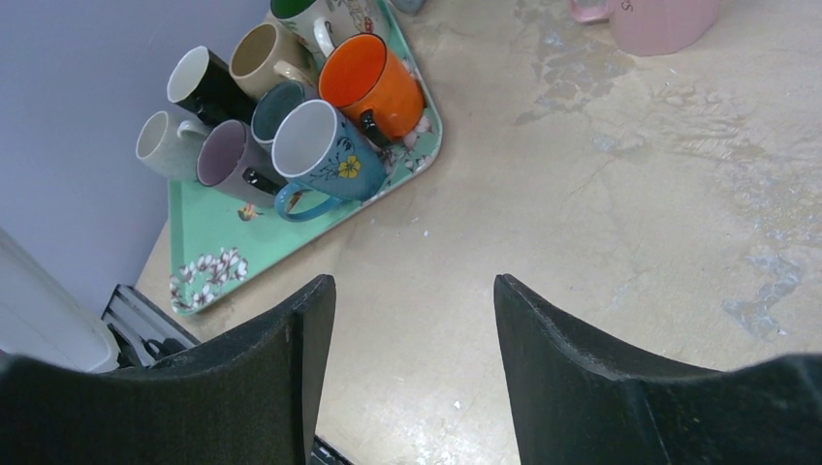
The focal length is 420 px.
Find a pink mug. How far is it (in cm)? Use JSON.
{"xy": [657, 26], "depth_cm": 34.0}
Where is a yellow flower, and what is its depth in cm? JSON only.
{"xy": [349, 167], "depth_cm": 40.5}
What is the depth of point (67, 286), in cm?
63.1
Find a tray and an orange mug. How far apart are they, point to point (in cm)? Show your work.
Tray: pixel (232, 237), depth ≈ 58.0 cm
Orange mug: pixel (369, 86), depth ≈ 43.1 cm
Difference in the image plane ≈ 25.9 cm
Depth difference = 58.0 - 43.1 = 14.9 cm
Straight-line distance = √(difference in the image plane² + depth difference²) = √(25.9² + 14.9²) = 29.9 cm
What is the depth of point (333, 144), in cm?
37.9
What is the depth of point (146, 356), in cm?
58.9
